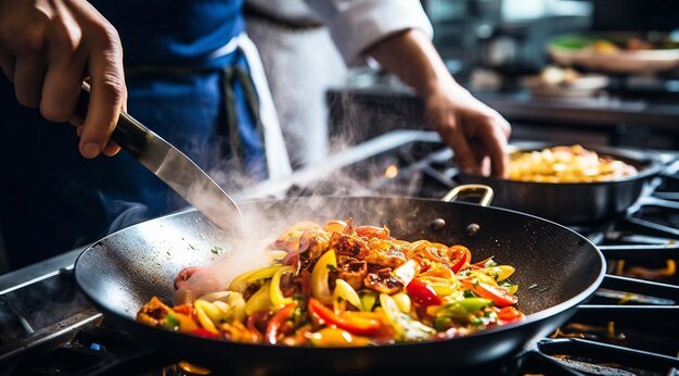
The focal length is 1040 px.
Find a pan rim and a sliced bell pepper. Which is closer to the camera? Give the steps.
Pan rim: at (269, 348), depth ≈ 65.3 cm
Sliced bell pepper: at (345, 320), depth ≈ 74.8 cm
Comparison: 65.3 < 74.8
Closer: pan rim
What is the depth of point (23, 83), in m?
0.800
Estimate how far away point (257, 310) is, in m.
0.784
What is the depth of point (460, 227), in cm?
95.6
